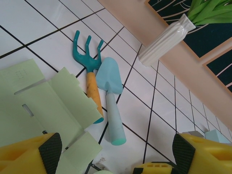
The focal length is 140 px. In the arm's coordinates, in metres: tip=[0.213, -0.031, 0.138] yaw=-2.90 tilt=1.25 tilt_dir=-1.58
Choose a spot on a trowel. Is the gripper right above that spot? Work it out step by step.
Trowel: at (110, 95)
Where the gripper would land: (50, 171)
Error right in the picture ≈ 0.076 m
Error up in the picture ≈ 0.146 m
Picture right, in the arm's axes = (cos(yaw), sin(yaw)) = (cos(-2.90), sin(-2.90)) = (-0.971, -0.239)
Picture up, in the arm's axes = (-sin(yaw), cos(yaw)) = (0.239, -0.971)
Move = error right × picture right + error up × picture up = 0.076 × (-0.971, -0.239) + 0.146 × (0.239, -0.971) = (-0.039, -0.160) m
Target = tip + move = (0.213, -0.031) + (-0.039, -0.160) = (0.174, -0.191) m
Length of the move = √((-0.039)² + (-0.160)²) = 0.165 m
Lined up (within 0.02 m)? 0.165 ≥ 0.02, so no
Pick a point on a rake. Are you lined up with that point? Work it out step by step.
Rake: at (88, 69)
Where the gripper would land: (50, 171)
Error right in the picture ≈ 0.020 m
Error up in the picture ≈ 0.190 m
Picture right, in the arm's axes = (cos(yaw), sin(yaw)) = (cos(-2.90), sin(-2.90)) = (-0.971, -0.239)
Picture up, in the arm's axes = (-sin(yaw), cos(yaw)) = (0.239, -0.971)
Move = error right × picture right + error up × picture up = 0.020 × (-0.971, -0.239) + 0.190 × (0.239, -0.971) = (0.026, -0.189) m
Target = tip + move = (0.213, -0.031) + (0.026, -0.189) = (0.239, -0.220) m
Length of the move = √(0.026² + (-0.189)²) = 0.191 m
Lined up (within 0.02 m)? 0.191 ≥ 0.02, so no
